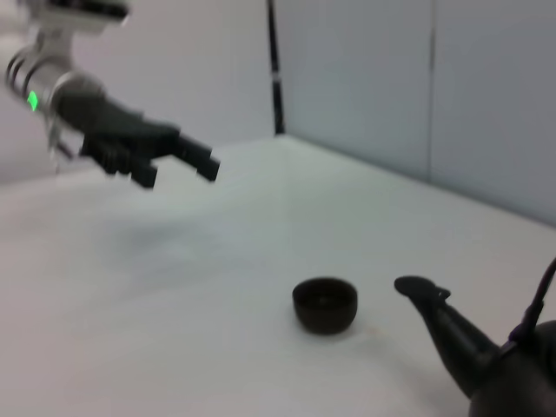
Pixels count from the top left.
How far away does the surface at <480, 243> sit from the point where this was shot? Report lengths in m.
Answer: Around 0.542 m.
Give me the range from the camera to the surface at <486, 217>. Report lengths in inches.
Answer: Around 23.7 in.
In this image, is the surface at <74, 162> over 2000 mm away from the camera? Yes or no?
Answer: No
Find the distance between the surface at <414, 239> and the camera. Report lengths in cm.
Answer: The camera is 55.9 cm from the surface at <414, 239>.
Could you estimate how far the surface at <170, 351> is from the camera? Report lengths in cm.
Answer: 39.6 cm.
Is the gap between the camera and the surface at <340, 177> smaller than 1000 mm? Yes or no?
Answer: Yes
